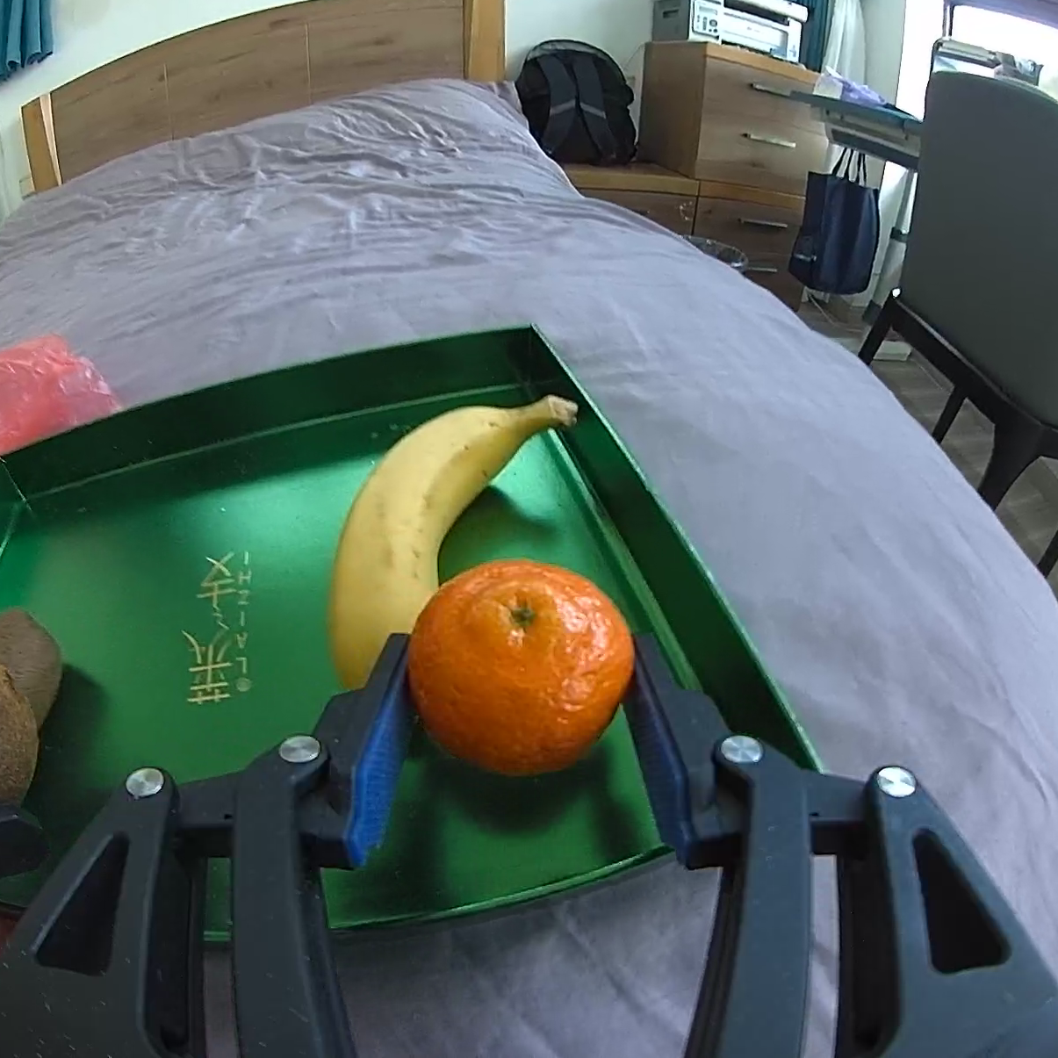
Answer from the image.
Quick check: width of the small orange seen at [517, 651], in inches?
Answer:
Maybe 1.7in.
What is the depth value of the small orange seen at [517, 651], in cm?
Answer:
I'd say 9.3cm.
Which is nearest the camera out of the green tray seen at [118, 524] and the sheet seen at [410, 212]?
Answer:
The green tray is the nearer one.
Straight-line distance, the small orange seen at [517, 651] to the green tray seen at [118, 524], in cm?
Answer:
Straight line: 20.2cm.
